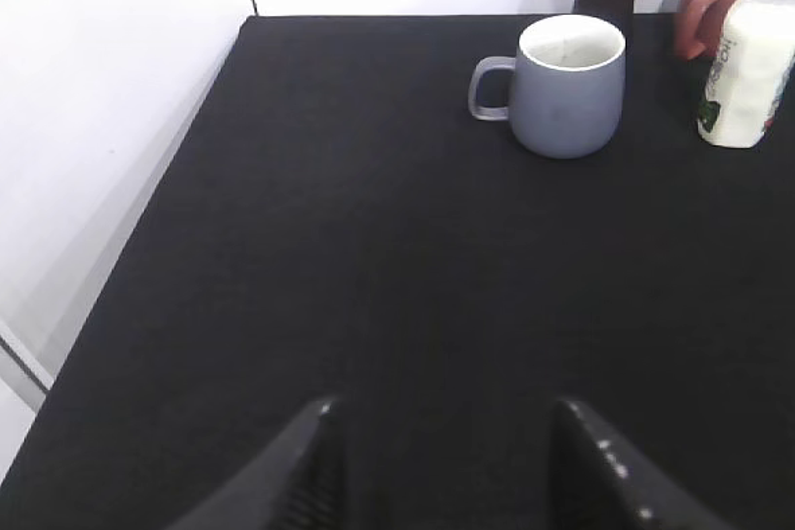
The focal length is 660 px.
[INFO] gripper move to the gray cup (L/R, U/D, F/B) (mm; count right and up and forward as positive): [109, 4, 406]
